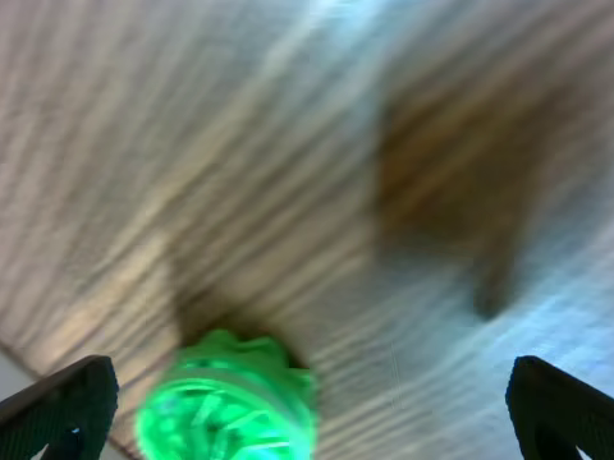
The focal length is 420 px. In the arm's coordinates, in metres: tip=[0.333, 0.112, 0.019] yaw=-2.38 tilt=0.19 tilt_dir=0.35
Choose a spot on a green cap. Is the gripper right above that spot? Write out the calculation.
Green cap: at (228, 409)
Going straight down, the gripper lands at: (322, 314)
Error right in the picture ≈ -0.022 m
Error up in the picture ≈ -0.017 m
Picture right, in the arm's axes = (cos(yaw), sin(yaw)) = (cos(-2.38), sin(-2.38)) = (-0.724, -0.690)
Picture up, in the arm's axes = (-sin(yaw), cos(yaw)) = (0.690, -0.724)
Move = error right × picture right + error up × picture up = -0.022 × (-0.724, -0.690) + (-0.017) × (0.690, -0.724) = (0.004, 0.027) m
Target = tip + move = (0.333, 0.112) + (0.004, 0.027) = (0.337, 0.139) m
Length of the move = √(0.004² + 0.027²) = 0.027 m
Lined up (within 0.02 m)? 0.027 ≥ 0.02, so no
